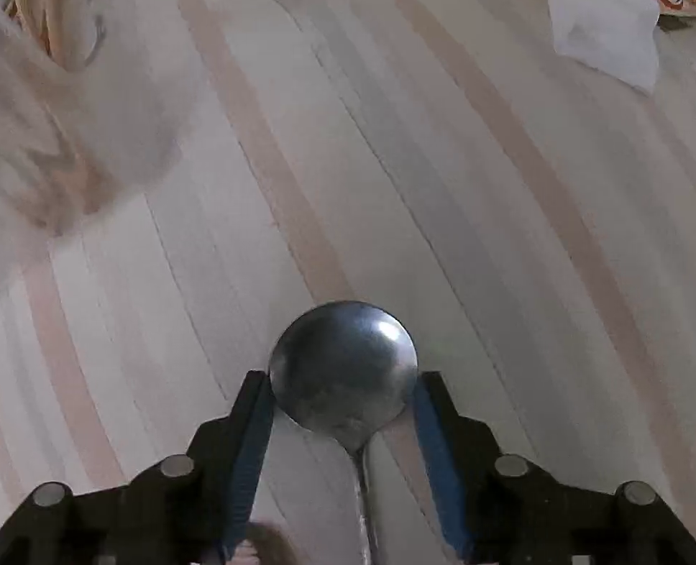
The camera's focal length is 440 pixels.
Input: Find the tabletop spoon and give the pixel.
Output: (x=344, y=366)
